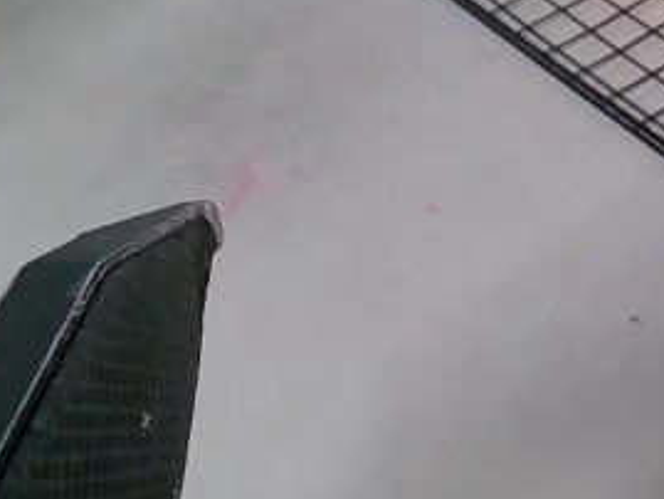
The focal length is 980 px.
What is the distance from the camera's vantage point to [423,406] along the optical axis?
0.667 feet

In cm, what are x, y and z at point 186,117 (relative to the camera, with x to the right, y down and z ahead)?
(-4.1, -3.8, 28.3)

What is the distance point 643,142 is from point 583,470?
0.295 ft

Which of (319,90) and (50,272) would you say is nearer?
(50,272)

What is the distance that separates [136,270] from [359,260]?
0.495ft

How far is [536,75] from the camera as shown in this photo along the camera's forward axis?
10.19 inches

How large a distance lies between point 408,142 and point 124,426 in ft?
0.602

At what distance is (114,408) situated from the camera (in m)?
0.077

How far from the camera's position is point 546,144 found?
24.1 cm

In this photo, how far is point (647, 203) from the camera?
221 mm

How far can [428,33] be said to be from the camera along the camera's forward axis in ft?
0.922

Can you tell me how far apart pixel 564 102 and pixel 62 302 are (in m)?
0.196

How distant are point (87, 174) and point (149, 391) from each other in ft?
0.664

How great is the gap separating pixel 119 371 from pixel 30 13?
0.929 feet

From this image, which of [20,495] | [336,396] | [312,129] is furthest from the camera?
[312,129]

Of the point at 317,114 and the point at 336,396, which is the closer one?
the point at 336,396

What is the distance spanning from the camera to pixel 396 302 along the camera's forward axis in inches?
8.76

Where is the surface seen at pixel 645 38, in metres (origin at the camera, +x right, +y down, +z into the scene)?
(0.086, -0.058, 0.255)

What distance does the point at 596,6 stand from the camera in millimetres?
269

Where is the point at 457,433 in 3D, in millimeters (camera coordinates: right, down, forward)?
(26, 37, 197)

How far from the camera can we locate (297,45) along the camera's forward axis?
0.291 m

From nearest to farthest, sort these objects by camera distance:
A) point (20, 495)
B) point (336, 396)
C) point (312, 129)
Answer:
point (20, 495)
point (336, 396)
point (312, 129)
